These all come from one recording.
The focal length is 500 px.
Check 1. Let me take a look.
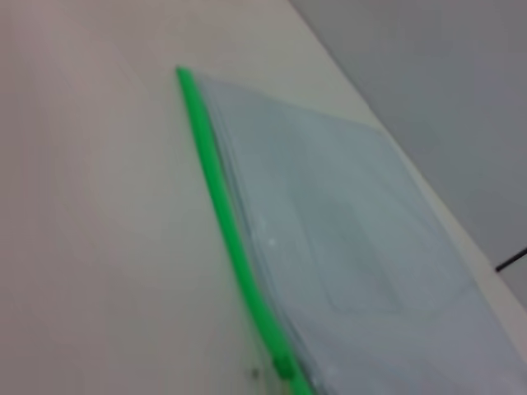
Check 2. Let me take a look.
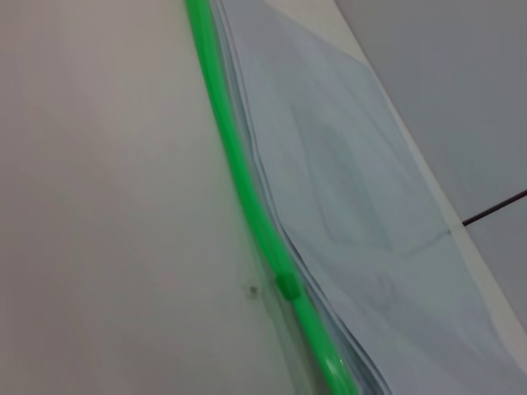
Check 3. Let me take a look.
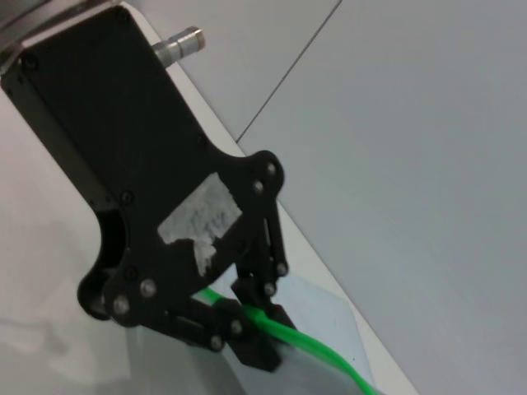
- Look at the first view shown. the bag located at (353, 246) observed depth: 36.2 centimeters
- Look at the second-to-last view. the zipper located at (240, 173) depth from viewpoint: 24.7 centimeters
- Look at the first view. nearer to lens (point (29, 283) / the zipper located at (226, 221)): point (29, 283)
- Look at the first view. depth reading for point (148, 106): 33.8 centimeters
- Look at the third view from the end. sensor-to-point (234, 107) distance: 39.5 centimeters
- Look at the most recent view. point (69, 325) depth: 28.1 centimeters
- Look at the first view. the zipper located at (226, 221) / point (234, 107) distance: 12.5 centimeters
